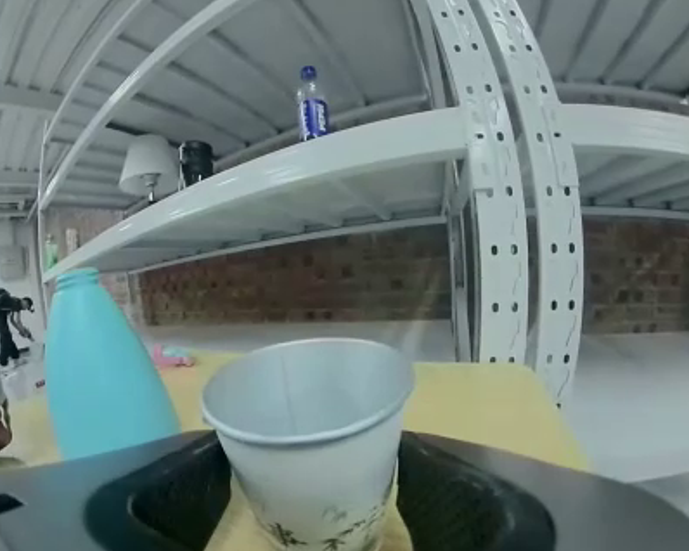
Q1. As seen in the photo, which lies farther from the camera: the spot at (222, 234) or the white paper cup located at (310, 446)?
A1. spot at (222, 234)

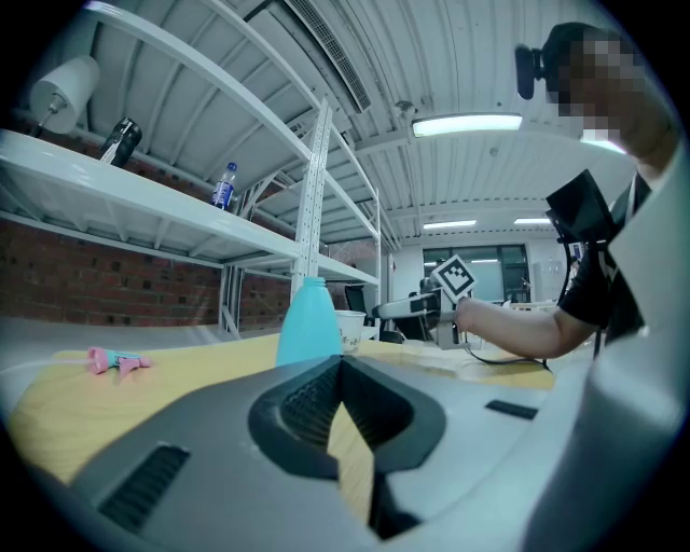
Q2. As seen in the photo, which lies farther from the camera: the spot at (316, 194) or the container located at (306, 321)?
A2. spot at (316, 194)

